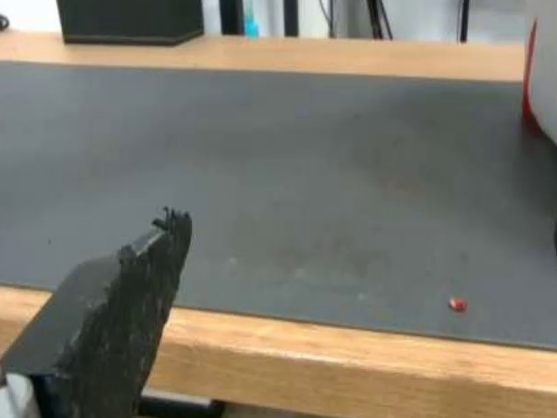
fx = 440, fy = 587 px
Q1. what is distance of pixel (504, 53) to the camera
Round it.
A1. 62 centimeters

Q2. Figure out the depth difference between pixel (297, 107) and the closer pixel (480, 370)
Round it.
A2. 27 centimeters

Q3. What's the 3D distance pixel (297, 107) to pixel (339, 350)? Round it.
A3. 28 centimeters

Q4. Of pixel (339, 350) and pixel (70, 77), which is a longer way from the camera?
A4. Pixel (70, 77)

Q5. Calculate the distance from pixel (504, 53) to pixel (480, 370). Round it.
A5. 56 centimeters

